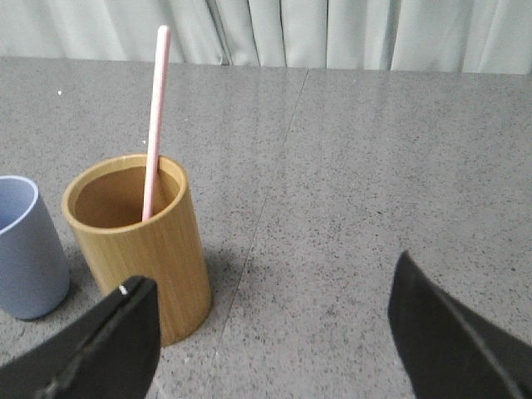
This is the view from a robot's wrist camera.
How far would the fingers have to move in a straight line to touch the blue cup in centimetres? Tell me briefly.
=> It measures 27.5 cm.
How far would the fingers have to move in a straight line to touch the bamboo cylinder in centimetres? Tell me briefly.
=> It measures 16.6 cm.
